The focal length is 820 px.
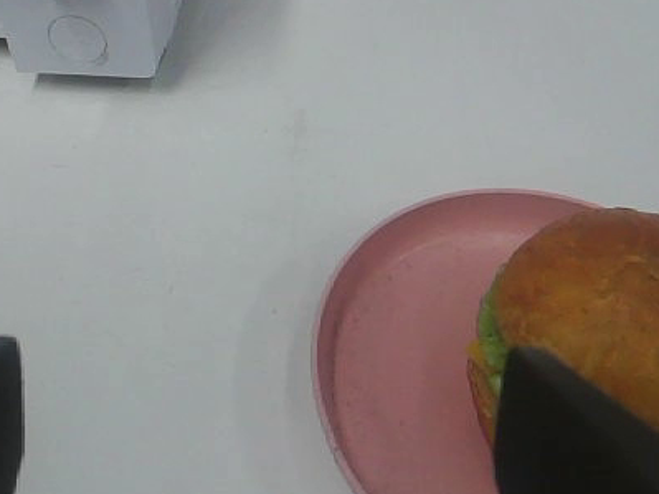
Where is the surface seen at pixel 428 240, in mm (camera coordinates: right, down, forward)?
(50, -4, 426)

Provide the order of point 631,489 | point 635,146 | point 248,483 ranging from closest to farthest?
point 631,489
point 248,483
point 635,146

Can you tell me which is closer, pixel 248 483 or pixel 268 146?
pixel 248 483

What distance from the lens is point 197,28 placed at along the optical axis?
56.4 cm

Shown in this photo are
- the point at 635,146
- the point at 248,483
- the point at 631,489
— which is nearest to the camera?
the point at 631,489

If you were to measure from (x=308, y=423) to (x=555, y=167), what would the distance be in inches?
8.29

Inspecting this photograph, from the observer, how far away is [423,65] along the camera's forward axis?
535 mm

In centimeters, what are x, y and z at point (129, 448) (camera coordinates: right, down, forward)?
(-8.8, 8.9, 36.8)

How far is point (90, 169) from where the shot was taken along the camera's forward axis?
478 mm

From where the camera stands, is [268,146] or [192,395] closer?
[192,395]

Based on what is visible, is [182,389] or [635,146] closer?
[182,389]

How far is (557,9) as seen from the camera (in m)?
0.57

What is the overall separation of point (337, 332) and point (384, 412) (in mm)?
43

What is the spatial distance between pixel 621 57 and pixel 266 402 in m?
0.33

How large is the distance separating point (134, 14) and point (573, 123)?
268 millimetres

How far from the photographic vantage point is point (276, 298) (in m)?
0.42

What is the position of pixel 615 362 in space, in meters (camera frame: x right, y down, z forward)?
(0.093, 0.037, 0.285)

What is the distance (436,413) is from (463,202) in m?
0.11

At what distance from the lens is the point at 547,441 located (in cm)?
11.8

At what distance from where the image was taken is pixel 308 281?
0.42 meters

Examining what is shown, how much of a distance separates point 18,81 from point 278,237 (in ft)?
0.73

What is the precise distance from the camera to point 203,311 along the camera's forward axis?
413 mm

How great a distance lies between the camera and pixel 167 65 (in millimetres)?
539
